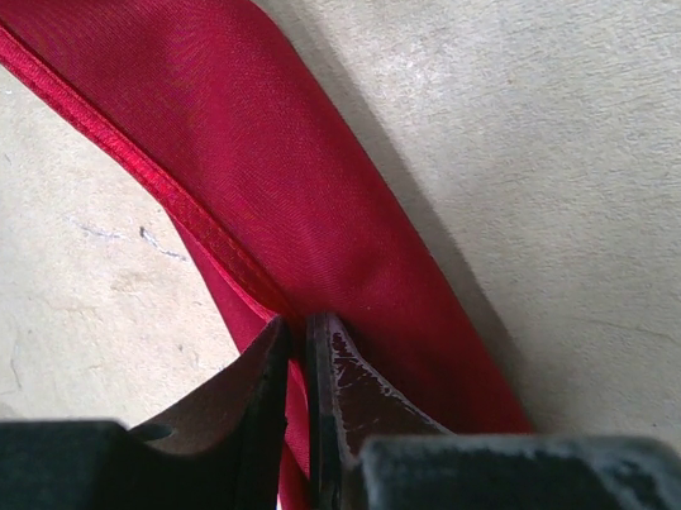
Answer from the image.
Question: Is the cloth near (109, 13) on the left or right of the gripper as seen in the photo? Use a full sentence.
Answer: To reach the cloth near (109, 13), the hand has to go left.

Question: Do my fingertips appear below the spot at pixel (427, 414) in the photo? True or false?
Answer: False.

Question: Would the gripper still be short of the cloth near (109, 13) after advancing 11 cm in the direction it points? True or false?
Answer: false

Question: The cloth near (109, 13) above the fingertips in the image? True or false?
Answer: True.

